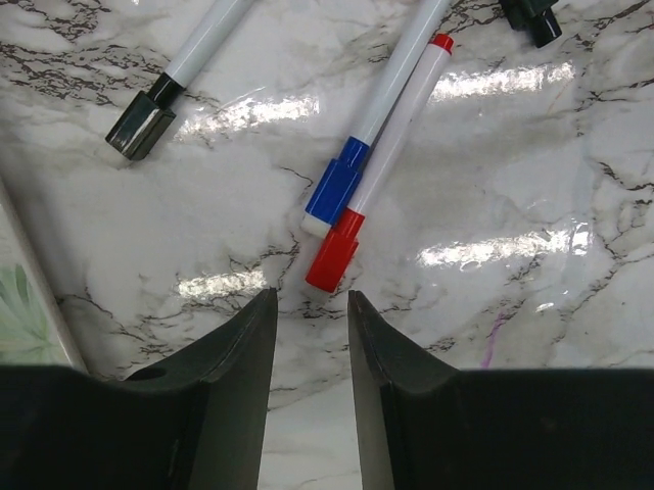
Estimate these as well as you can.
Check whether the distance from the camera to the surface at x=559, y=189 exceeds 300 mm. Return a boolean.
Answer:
false
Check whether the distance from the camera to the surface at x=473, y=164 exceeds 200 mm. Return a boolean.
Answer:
false
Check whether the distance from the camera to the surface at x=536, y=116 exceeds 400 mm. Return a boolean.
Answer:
false
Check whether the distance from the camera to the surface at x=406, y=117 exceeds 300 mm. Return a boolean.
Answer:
false
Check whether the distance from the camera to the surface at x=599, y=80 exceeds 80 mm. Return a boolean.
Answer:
true
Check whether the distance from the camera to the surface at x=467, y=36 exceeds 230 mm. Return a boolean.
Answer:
false
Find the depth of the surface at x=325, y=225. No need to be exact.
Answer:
155 mm
